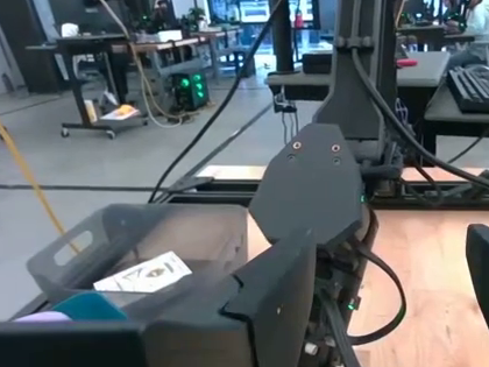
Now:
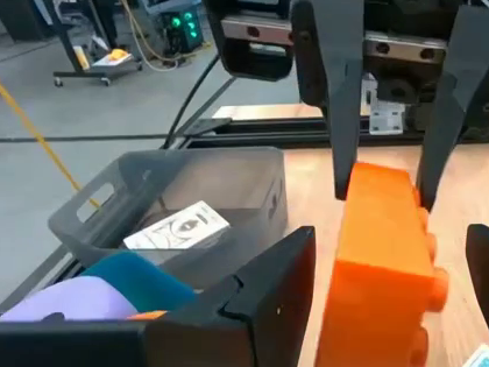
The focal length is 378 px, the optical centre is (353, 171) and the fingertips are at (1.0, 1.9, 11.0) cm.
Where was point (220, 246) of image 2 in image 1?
[180, 293]
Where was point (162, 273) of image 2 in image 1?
[122, 314]
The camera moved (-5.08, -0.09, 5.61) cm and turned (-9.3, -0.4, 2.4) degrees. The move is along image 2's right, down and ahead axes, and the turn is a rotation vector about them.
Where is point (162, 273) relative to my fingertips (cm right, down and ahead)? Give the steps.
Same point in image 1: (122, 314)
Lens distortion: small, but the point shifts too little to triangulate reliably
Depth ≈ 29.0 cm
Right of the camera ≈ -14.8 cm
Down from the camera ≈ 7.9 cm
From the fingertips = (right, down, depth) - fingertips = (-14.8, 7.9, 29.0) - (1.0, 1.9, 11.0) = (-15.8, 6.0, 18.0) cm
Would closing now pinch that exact spot? no
